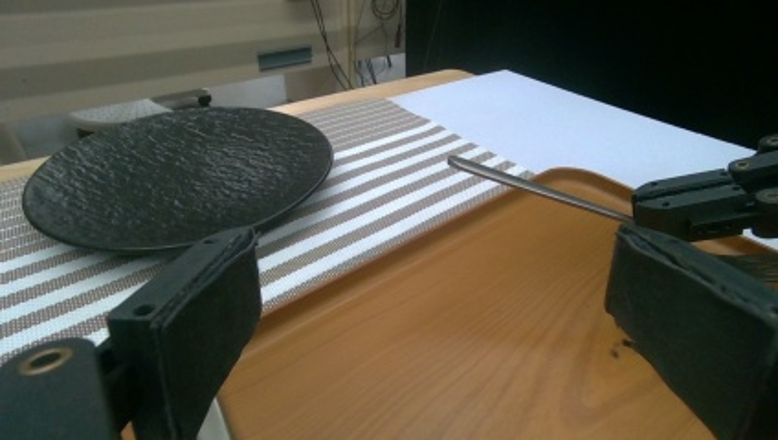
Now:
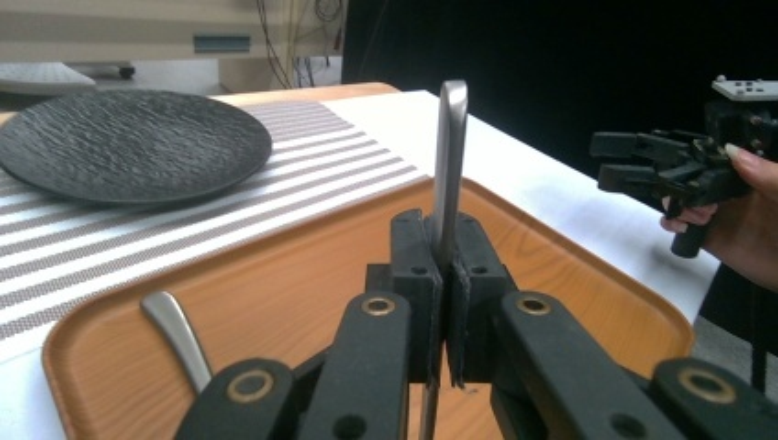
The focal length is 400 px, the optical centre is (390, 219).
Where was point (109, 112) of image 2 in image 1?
[154, 139]
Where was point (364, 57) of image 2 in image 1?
[428, 47]
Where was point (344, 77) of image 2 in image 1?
[408, 73]
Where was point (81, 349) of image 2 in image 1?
out of view
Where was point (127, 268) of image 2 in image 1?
hidden
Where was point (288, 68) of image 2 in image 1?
[351, 73]
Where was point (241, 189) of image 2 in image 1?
[299, 215]
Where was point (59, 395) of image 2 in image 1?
out of view
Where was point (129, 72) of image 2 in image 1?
[206, 100]
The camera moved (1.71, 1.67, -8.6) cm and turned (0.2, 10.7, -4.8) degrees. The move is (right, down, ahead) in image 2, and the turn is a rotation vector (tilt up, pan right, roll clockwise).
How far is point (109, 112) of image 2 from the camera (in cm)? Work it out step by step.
In image 1: (154, 139)
Lens distortion: small
Without the rotation = (154, 139) rotated by (-0.2, -10.7, 4.8) degrees = (49, 103)
Shift in x = 49 − 109 = -60 px
Pixels from centre = 49 − 390 = -341 px
Depth = (focal length × move right − pixels from centre × move ahead) / shift = (400 × 1.71 − (-341) × (-8.6)) / (-60) = (684 − 2932.6) / (-60) = -2248.6 / (-60) = 37.5 cm
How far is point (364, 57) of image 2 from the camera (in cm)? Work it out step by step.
In image 1: (428, 47)
Lens distortion: small
Without the rotation = (428, 47) rotated by (-0.2, -10.7, 4.8) degrees = (367, 50)
Shift in y = 50 − 57 = -7 px, too small to triangulate
Estimated depth ≈ 153.1 cm
